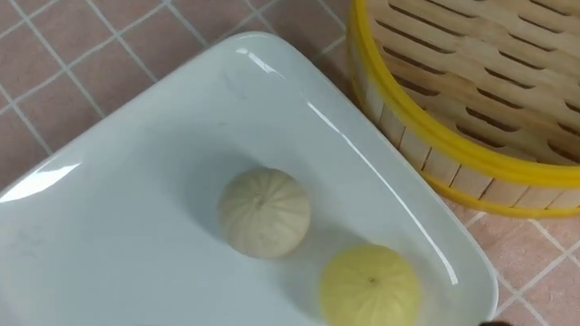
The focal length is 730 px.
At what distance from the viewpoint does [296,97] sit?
18.07 inches

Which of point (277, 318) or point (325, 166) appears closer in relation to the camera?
point (277, 318)

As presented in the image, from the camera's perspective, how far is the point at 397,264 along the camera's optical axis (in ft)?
1.279

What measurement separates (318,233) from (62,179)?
0.160 metres

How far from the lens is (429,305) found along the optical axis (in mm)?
408

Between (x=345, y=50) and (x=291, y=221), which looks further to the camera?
(x=345, y=50)

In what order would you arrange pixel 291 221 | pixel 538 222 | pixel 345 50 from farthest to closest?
1. pixel 345 50
2. pixel 538 222
3. pixel 291 221

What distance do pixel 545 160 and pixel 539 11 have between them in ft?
0.328

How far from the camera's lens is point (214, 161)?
17.73 inches

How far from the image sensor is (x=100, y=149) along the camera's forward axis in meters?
0.450

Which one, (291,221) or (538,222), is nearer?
(291,221)

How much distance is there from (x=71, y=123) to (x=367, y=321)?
0.754 ft

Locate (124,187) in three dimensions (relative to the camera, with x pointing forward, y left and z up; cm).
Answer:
(44.6, 10.2, -1.5)

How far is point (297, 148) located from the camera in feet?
1.476

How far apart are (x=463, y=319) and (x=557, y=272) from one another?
0.068 metres

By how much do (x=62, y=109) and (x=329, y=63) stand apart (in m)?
0.176

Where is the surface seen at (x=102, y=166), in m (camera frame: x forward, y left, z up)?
(0.450, 0.116, -0.002)

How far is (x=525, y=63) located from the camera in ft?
1.461

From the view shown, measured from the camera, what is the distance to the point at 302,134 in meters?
0.452

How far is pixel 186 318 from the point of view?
415mm

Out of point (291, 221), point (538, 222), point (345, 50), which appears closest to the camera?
point (291, 221)

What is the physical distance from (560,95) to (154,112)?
24.6cm

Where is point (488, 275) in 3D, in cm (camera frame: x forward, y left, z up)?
(39.6, -10.8, -6.2)
